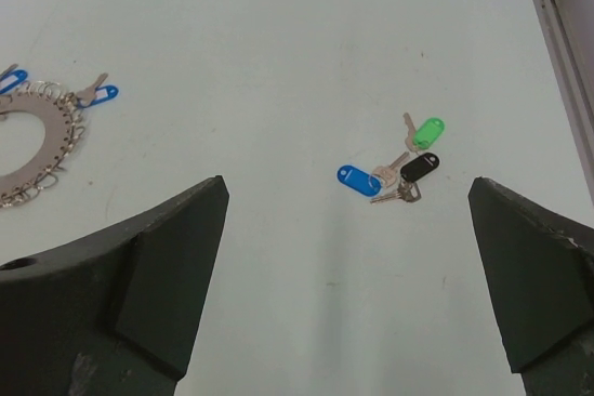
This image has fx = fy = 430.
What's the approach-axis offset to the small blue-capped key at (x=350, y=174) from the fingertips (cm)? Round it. 17cm
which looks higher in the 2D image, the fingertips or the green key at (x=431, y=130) the green key at (x=431, y=130)
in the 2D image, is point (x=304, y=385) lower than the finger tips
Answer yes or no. yes
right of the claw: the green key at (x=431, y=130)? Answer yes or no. yes
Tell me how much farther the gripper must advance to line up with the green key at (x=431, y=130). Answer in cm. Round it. 23cm
